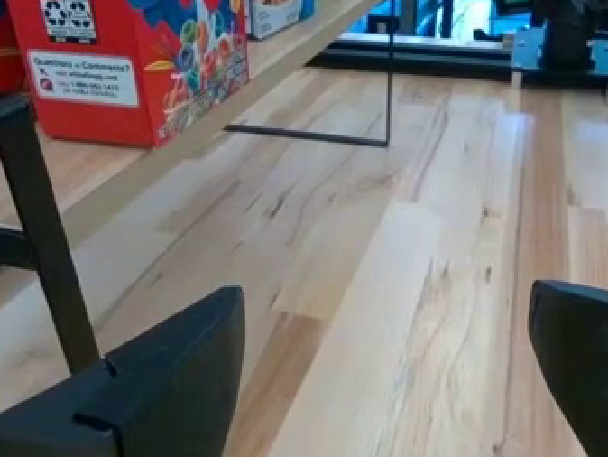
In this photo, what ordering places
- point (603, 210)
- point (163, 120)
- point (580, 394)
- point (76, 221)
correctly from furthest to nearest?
1. point (603, 210)
2. point (163, 120)
3. point (76, 221)
4. point (580, 394)

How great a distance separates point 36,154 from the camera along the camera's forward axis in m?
0.136

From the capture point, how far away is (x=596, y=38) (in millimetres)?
690

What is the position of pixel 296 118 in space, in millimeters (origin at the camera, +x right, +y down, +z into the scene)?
(-7, -115, 610)

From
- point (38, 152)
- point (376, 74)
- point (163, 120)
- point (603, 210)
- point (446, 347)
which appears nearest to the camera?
point (38, 152)

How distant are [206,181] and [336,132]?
0.148m

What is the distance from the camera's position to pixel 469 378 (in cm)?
29.4

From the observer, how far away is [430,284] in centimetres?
36.1

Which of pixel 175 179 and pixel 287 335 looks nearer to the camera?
pixel 287 335

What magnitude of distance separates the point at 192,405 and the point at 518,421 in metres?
0.230

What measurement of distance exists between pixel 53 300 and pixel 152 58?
73 millimetres

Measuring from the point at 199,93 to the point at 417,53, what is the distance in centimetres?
61.7

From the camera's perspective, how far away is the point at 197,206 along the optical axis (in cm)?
45.7

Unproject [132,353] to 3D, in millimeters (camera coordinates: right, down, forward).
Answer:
(-23, 16, 79)

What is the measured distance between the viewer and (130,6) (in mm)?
158

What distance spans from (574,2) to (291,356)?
1.269 ft

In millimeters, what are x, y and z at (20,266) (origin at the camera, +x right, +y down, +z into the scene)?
(-71, 9, 150)

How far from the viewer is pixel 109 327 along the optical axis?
34.1 cm

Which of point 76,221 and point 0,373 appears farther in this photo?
point 0,373

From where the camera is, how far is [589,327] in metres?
0.083

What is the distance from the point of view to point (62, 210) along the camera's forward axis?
0.155 metres

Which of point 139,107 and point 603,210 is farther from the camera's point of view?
point 603,210

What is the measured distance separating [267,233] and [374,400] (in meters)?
0.166
